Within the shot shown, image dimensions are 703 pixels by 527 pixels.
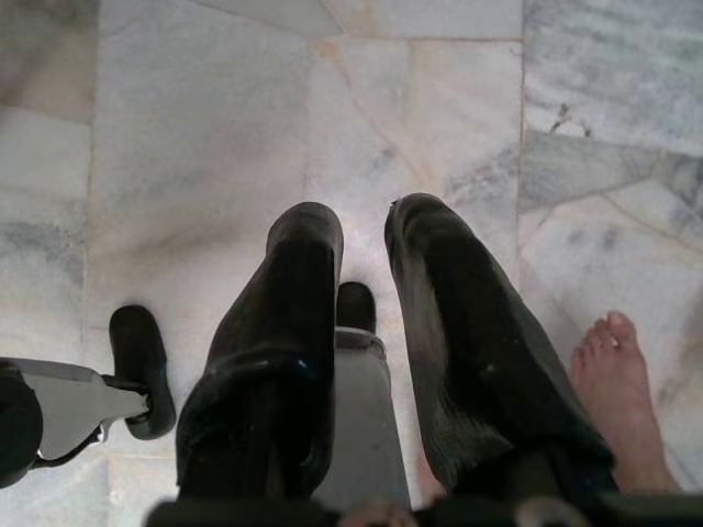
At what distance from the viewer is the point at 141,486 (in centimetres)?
66.6

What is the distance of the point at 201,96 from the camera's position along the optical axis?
67.4cm

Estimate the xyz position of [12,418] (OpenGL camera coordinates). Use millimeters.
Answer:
(-256, -121, -335)

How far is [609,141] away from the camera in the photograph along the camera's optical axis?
26.47 inches

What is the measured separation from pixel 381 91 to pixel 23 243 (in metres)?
0.59

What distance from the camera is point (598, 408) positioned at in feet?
1.75

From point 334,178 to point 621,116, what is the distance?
17.79 inches

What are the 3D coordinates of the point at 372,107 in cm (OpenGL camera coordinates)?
(3.5, 23.3, -67.2)

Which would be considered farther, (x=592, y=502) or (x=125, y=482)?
(x=125, y=482)

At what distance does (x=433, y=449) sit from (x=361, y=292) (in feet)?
1.87

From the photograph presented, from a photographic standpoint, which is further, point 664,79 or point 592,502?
point 664,79

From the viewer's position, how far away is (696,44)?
0.67 meters

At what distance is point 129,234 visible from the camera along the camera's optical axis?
0.67m

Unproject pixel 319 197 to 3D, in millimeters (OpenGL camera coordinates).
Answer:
(-47, 95, -670)

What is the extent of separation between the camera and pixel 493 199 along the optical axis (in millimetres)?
672

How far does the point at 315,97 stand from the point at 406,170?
0.18 m

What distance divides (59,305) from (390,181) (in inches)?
21.15

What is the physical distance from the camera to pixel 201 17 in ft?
2.22

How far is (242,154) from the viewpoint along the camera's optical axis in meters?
0.67

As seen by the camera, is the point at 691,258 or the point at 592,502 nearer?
the point at 592,502

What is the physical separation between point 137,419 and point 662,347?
772mm
